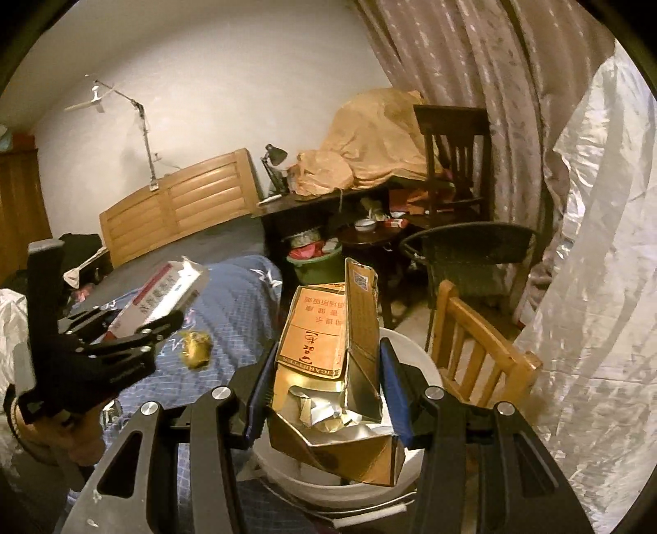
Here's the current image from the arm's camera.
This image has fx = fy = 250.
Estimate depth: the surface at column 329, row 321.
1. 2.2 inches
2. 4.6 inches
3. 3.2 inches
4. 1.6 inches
2. 4.6 inches
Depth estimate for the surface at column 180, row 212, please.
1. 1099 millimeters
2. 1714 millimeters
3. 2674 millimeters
2. 1714 millimeters
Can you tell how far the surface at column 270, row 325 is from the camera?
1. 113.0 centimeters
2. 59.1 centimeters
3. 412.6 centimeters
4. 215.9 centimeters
2. 59.1 centimeters
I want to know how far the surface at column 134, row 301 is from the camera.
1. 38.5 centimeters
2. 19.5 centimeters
2. 19.5 centimeters
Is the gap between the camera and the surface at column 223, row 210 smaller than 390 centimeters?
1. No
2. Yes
2. Yes
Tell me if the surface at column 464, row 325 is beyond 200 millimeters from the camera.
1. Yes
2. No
1. Yes
